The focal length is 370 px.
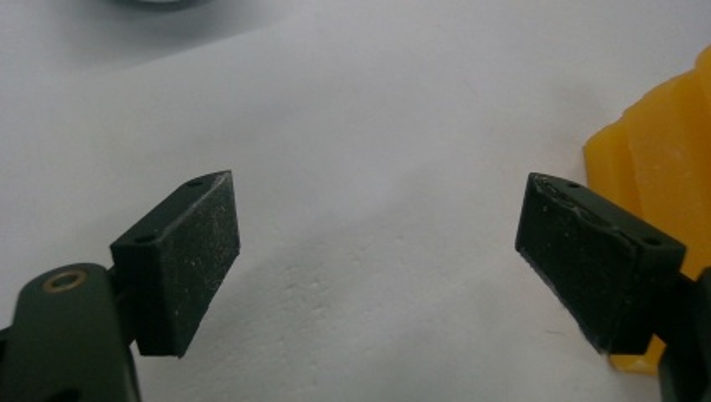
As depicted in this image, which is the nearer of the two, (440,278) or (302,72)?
(440,278)

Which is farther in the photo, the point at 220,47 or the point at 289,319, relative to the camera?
the point at 220,47

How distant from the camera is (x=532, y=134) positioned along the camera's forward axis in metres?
0.180

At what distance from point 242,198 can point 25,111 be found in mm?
96

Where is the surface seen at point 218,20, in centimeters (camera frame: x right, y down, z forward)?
(-7.0, -9.2, 18.4)

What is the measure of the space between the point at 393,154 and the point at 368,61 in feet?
0.188

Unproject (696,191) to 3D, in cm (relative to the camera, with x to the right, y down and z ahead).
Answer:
(11.3, -0.3, 12.0)

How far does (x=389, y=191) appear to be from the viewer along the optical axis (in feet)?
0.506

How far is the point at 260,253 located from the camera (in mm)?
135

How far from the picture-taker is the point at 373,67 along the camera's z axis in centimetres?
18.5

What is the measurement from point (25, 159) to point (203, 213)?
10.6cm

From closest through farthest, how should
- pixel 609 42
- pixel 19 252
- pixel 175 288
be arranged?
pixel 175 288 → pixel 19 252 → pixel 609 42

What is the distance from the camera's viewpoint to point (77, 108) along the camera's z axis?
0.495 ft

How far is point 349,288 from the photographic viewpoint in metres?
0.133

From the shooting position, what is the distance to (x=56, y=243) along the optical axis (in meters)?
0.127

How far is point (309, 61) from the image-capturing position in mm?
181

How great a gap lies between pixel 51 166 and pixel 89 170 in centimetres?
1.4
